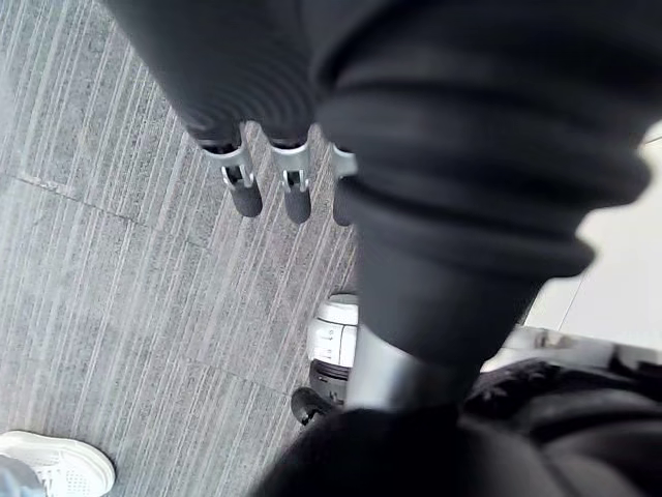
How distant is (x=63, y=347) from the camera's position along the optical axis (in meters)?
0.547

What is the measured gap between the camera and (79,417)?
1.865 ft

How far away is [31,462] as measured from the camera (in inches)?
22.87

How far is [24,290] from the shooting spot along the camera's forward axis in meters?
0.533

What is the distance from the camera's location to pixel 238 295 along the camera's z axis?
0.539 m

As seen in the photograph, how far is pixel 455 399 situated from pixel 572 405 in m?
0.051

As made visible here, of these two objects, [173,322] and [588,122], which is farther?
[173,322]

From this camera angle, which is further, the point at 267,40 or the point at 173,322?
the point at 173,322

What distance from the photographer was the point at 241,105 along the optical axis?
0.087 metres

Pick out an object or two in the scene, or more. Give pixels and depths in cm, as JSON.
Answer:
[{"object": "grey striped floor", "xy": [103, 291], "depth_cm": 53.4}]

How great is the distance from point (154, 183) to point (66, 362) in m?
0.362

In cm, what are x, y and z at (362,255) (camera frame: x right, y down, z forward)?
(0.4, 0.0, 6.8)

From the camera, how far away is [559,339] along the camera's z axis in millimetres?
130

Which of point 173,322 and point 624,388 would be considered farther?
point 173,322

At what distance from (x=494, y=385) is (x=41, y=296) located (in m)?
0.715

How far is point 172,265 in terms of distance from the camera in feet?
1.739

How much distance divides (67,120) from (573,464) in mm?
710

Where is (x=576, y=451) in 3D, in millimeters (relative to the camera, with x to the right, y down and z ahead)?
(63, 53, 85)
